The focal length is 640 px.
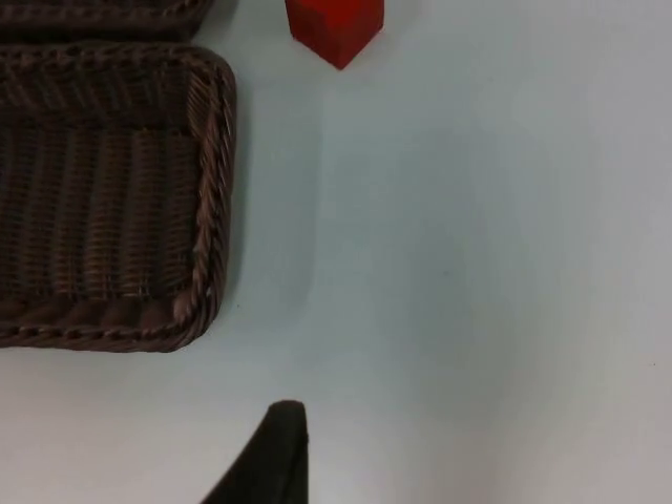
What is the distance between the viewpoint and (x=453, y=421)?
0.39 meters

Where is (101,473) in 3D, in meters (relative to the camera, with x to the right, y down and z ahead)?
(-0.141, 0.123, 0.392)

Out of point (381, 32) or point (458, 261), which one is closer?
point (458, 261)

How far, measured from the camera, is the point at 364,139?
451 mm

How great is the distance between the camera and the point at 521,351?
403 millimetres

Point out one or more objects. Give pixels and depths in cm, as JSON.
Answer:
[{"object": "red cube", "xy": [333, 24], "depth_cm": 42.4}]

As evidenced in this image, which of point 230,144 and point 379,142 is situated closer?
point 230,144

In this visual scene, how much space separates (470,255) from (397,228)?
2.04 inches

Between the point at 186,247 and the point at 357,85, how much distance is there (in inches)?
6.71

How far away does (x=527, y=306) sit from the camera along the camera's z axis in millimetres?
411

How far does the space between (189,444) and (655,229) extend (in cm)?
32.9

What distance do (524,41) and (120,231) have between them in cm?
31.6

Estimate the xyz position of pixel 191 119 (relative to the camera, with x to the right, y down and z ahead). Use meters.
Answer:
(-0.097, -0.102, 0.435)

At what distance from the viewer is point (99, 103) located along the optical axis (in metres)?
0.43

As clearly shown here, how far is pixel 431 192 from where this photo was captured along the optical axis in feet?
1.43

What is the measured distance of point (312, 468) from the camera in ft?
1.27

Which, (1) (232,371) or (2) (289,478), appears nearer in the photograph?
(2) (289,478)

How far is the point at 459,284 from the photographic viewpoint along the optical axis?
41.7 cm
